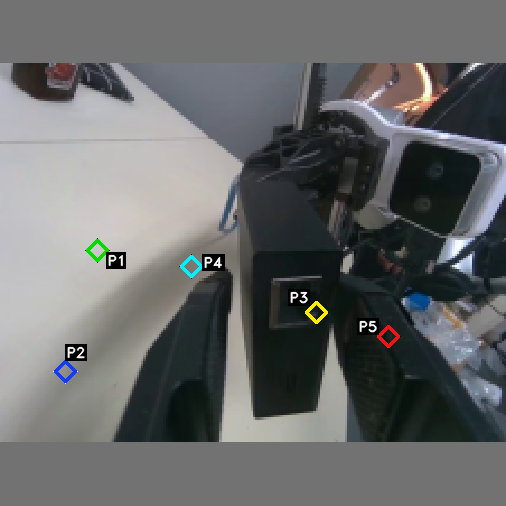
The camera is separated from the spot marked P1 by 9.7 inches.
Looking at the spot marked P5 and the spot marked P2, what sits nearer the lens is the spot marked P5.
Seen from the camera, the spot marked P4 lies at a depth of 11.8 inches.
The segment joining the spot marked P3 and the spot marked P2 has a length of 6.2 inches.
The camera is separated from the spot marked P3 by 3.2 inches.
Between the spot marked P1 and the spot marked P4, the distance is 3.4 inches.
